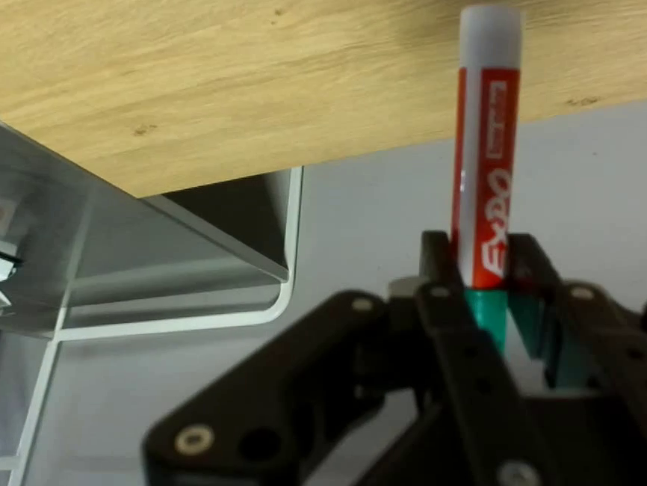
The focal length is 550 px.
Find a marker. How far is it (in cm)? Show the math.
Location: (488, 75)
Edges: (454, 175), (511, 177)
Span in pixels = √((511 - 454)² + (177 - 175)²) = 57 px
Real span ≈ 1.6 cm
Depth = focal length · real span / span in pixels = 550 · 1.6 / 57 = 15.4 cm
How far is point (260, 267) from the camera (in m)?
0.828
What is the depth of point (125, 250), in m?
0.793
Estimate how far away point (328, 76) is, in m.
0.417
